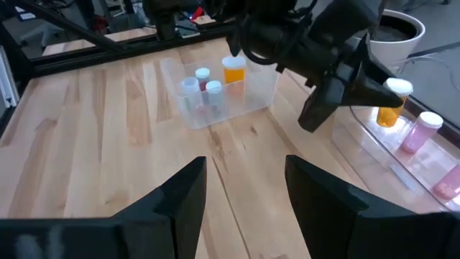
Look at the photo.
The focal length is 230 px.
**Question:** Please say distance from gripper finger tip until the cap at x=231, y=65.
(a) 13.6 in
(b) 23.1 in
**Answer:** (a) 13.6 in

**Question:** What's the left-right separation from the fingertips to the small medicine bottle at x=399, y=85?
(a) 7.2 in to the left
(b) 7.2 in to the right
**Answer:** (b) 7.2 in to the right

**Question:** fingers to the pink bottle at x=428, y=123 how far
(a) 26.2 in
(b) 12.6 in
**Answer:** (b) 12.6 in

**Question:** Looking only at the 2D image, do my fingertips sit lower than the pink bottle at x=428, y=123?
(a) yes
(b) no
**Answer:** (a) yes

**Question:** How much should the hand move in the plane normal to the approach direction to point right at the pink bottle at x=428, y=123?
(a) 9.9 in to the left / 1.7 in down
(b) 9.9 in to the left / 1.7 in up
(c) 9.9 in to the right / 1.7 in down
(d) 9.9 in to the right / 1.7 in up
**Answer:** (c) 9.9 in to the right / 1.7 in down

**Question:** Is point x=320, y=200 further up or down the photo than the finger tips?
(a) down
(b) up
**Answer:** (a) down

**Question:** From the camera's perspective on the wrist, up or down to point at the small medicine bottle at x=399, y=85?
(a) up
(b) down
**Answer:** (a) up

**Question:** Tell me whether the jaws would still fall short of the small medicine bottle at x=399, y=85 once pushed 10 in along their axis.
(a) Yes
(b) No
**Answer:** (b) No

